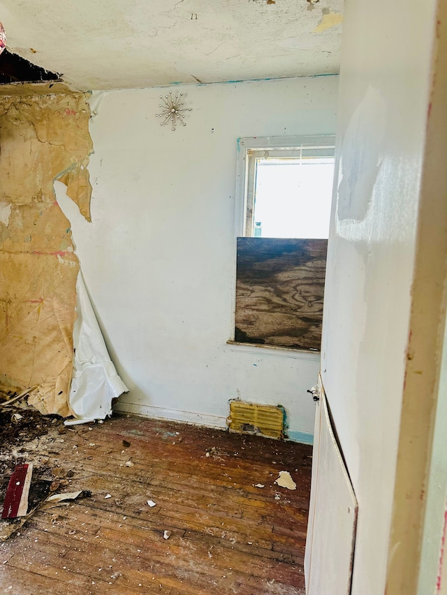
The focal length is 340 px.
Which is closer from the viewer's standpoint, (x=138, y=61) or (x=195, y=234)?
(x=138, y=61)

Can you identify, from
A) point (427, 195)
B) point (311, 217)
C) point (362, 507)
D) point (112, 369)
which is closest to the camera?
point (427, 195)

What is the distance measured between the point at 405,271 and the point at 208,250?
2175 mm

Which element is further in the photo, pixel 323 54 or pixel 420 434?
pixel 323 54

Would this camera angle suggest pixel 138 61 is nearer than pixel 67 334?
Yes

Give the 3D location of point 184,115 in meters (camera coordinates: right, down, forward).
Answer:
(-0.28, -1.31, 2.42)

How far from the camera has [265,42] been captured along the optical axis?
71.2 inches

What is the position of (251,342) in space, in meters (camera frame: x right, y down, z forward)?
(0.21, 0.33, 2.51)

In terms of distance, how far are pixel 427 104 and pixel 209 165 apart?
2.22 meters

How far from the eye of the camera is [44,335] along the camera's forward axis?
9.53ft

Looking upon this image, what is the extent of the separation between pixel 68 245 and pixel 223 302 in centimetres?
139

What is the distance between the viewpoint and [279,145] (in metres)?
2.29

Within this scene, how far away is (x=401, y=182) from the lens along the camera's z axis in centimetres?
41

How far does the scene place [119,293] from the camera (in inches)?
108

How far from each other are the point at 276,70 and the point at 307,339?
69.5 inches

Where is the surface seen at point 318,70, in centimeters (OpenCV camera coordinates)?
(60, -142, 211)

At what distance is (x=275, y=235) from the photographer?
2.40 metres

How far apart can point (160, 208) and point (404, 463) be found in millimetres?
2436

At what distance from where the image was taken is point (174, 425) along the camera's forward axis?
2.69 meters

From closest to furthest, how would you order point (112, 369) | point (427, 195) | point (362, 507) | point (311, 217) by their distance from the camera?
point (427, 195) < point (362, 507) < point (311, 217) < point (112, 369)

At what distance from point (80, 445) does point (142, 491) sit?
0.70 m

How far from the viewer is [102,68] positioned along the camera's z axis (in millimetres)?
2172

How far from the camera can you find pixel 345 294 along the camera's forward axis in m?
0.77
